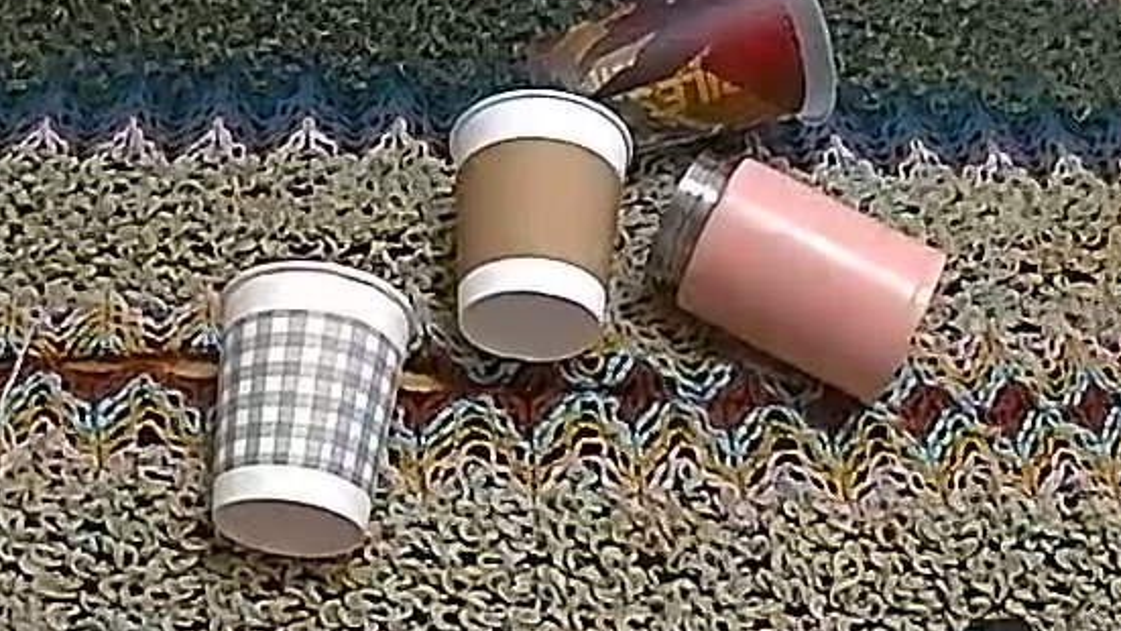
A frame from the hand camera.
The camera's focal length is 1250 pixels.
If the image is cropped to the columns between its left edge and the pink tumbler's center, is the brown cup at (534, 224)'s center inside the crop?
yes
If the arm adds an item to the left end of the row formed by the brown cup at (534, 224) and the pink tumbler, which one does it go next to, the brown cup at (534, 224) or the pink tumbler?
the brown cup
If the items were listed from top to bottom as they appear in the image, would the red printed cup at (696, 41) come before the brown cup at (534, 224)?
yes
Suppose the checked cup at (300, 408) gets flicked horizontally so it leaves the picture as soon as possible. Does it go right or left?
left
